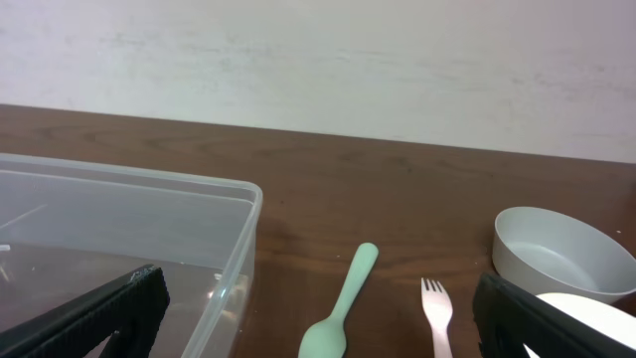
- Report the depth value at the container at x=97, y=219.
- Around 30.8 cm.
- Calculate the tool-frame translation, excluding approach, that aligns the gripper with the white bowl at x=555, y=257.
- Aligning the claw with the white bowl at x=555, y=257 in the gripper's frame takes 27.0 cm right and 16.1 cm down.
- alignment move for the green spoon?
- 0.4 cm right and 14.7 cm down in the tool frame.
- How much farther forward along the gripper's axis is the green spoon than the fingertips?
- It's 10.4 cm.
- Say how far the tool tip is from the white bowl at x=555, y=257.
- Close to 38.5 cm.
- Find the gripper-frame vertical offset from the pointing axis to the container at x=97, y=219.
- The TCP, moving up or down in the tool frame to center on the container at x=97, y=219, needs to go 9.3 cm down.
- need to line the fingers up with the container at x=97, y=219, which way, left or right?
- Left, as far as I can tell.
